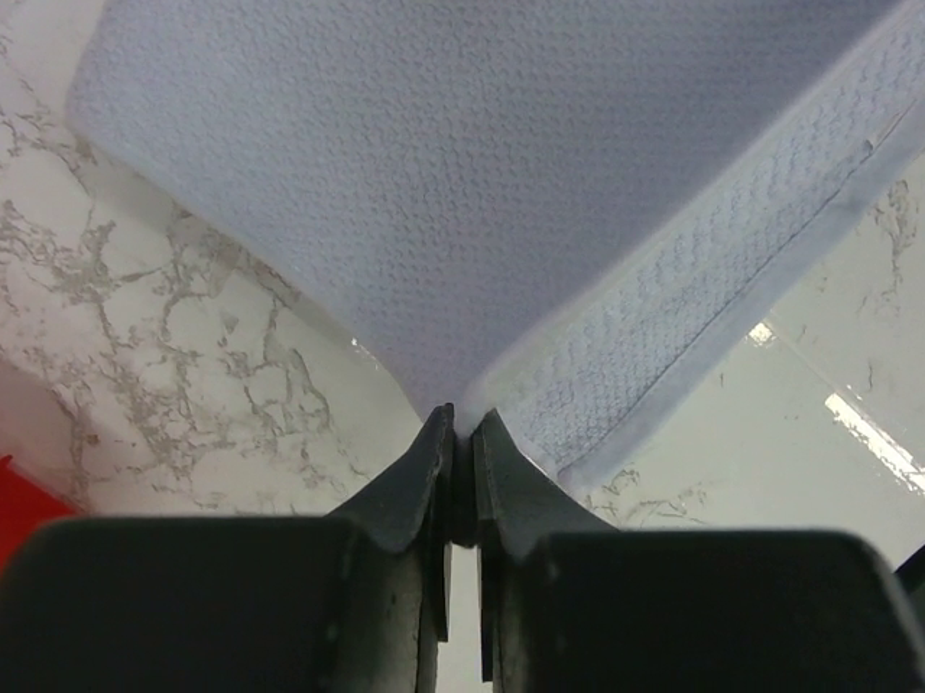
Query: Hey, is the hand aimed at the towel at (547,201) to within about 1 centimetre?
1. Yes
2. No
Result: 2. No
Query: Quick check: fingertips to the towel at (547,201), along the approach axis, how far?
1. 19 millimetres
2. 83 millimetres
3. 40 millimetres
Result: 2. 83 millimetres
